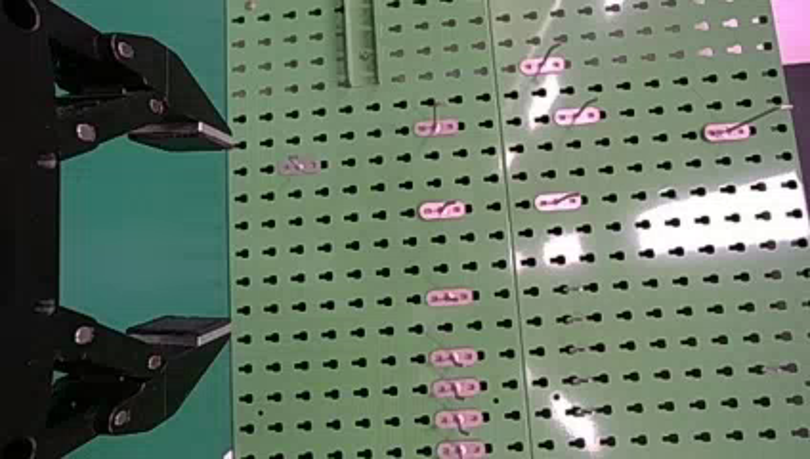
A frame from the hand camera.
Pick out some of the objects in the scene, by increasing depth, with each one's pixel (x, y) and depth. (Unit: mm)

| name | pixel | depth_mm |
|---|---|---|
| pink metal hook plate | [463, 419] | 664 |
| pink metal hook plate | [451, 387] | 670 |
| pink metal hook plate | [446, 356] | 676 |
| pink metal hook plate | [447, 297] | 688 |
| pink metal hook plate | [713, 132] | 693 |
| pink metal hook plate | [549, 201] | 698 |
| pink metal hook plate | [447, 209] | 707 |
| pink metal hook plate | [583, 115] | 711 |
| pink metal hook plate | [446, 127] | 726 |
| pink metal hook plate | [533, 65] | 726 |
| pink metal hook plate | [293, 165] | 736 |

